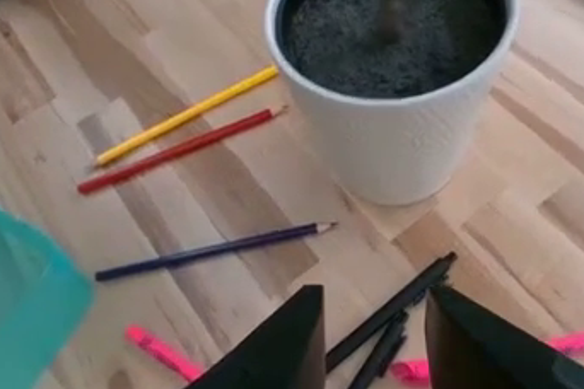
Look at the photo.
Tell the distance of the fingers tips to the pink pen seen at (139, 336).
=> approx. 0.296 m
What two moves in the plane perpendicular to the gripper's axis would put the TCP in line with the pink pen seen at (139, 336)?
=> left: 0.137 m / down: 0.149 m
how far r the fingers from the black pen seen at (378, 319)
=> approx. 0.243 m
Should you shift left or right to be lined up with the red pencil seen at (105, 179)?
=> left
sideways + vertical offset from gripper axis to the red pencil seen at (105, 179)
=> left: 0.185 m / down: 0.071 m
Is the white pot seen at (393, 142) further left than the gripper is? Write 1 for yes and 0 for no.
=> 0
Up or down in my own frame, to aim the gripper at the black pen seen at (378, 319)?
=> down
